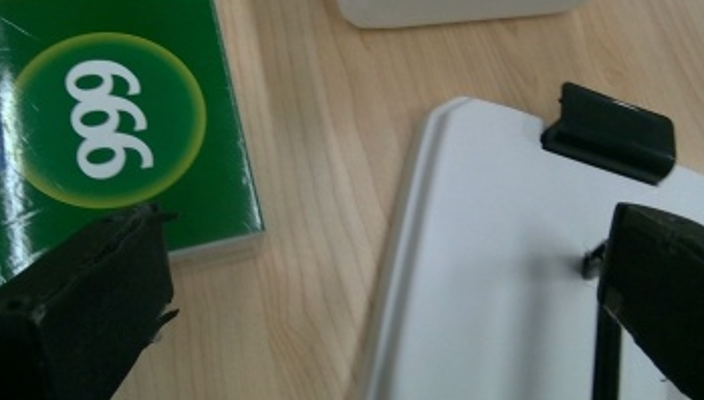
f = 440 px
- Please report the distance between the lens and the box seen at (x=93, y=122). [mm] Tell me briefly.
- That's 124 mm.
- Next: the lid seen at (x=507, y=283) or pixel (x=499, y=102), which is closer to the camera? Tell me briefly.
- The nearer one is the lid seen at (x=507, y=283).
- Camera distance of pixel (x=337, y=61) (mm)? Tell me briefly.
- 230 mm.
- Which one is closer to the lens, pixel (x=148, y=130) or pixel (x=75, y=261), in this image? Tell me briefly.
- Pixel (x=75, y=261) is closer.
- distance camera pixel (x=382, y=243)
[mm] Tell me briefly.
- 215 mm.
